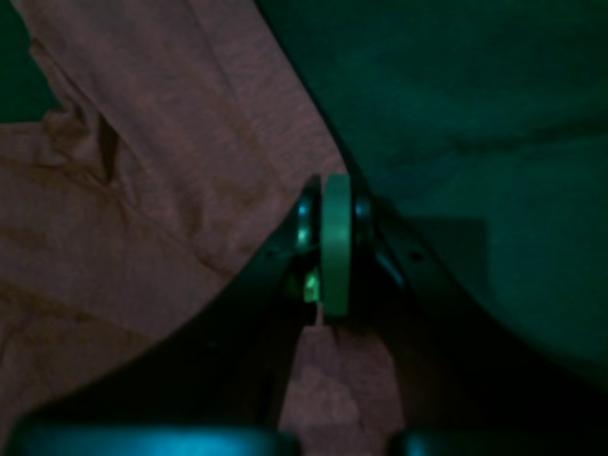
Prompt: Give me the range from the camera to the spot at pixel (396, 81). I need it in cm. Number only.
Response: 15.6

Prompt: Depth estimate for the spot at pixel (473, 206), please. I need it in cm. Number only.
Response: 15.4

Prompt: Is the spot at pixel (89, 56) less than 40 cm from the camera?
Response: Yes

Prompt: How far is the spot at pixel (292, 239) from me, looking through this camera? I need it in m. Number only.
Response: 0.085

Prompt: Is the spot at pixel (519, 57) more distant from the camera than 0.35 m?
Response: No

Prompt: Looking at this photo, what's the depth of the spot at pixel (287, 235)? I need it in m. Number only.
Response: 0.087

